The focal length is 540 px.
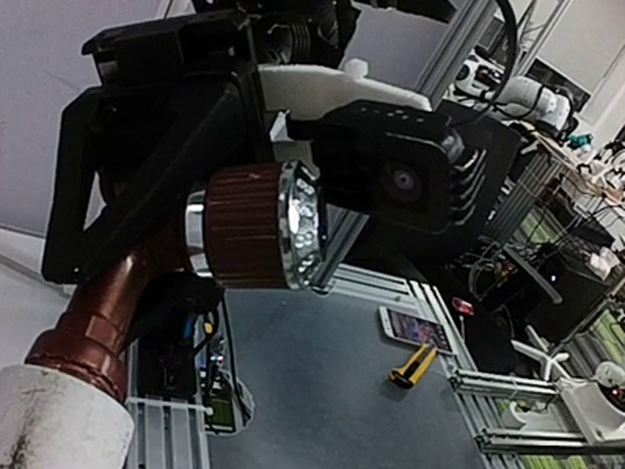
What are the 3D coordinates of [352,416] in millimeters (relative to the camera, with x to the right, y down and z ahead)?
(52, 241, 679)

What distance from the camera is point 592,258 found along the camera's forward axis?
279.8 centimetres

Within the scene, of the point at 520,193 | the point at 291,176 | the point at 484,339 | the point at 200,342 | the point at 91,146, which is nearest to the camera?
the point at 291,176

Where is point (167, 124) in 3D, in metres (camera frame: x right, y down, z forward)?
(-0.047, -0.036, 0.166)

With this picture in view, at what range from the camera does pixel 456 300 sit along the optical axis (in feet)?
5.033

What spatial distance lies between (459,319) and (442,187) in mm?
1448

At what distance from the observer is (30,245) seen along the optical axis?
26.24 inches

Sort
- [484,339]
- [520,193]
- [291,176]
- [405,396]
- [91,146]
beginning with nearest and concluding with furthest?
1. [291,176]
2. [91,146]
3. [405,396]
4. [484,339]
5. [520,193]

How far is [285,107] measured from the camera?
196 mm

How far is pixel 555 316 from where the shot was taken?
8.514 feet

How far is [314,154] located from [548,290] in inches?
58.62

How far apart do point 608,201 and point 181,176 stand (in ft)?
7.861

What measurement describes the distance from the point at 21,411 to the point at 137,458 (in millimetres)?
457

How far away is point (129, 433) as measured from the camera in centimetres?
11.7

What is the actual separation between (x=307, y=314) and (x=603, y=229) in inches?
116.06

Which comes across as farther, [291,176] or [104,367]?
[291,176]

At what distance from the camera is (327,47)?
0.284 meters

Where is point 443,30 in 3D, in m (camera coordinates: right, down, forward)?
(0.172, -0.276, 0.669)

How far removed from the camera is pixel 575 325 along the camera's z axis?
2.526 m

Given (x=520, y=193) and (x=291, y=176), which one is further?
(x=520, y=193)

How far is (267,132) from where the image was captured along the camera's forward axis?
0.201m

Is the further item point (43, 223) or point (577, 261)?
point (577, 261)

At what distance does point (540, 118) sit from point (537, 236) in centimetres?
159.7
